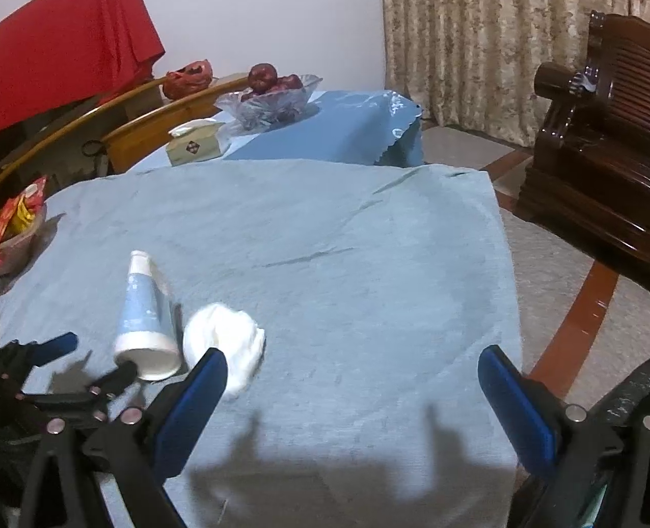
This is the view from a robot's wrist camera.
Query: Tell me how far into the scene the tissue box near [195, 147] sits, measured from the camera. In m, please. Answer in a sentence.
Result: Relative to the camera, the tissue box near [195, 147] sits at a depth of 0.55 m.
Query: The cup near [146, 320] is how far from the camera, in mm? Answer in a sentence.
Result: The distance from the camera to the cup near [146, 320] is 190 mm.
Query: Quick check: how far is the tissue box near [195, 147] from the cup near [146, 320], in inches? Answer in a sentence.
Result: The real-world distance between the tissue box near [195, 147] and the cup near [146, 320] is approximately 18 in.
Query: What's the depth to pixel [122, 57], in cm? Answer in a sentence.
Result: The estimated depth of pixel [122, 57] from the camera is 84 cm.
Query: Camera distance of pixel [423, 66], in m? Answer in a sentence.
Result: Along the camera's viewing axis, pixel [423, 66] is 1.85 m out.
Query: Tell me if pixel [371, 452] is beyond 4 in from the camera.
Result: Yes
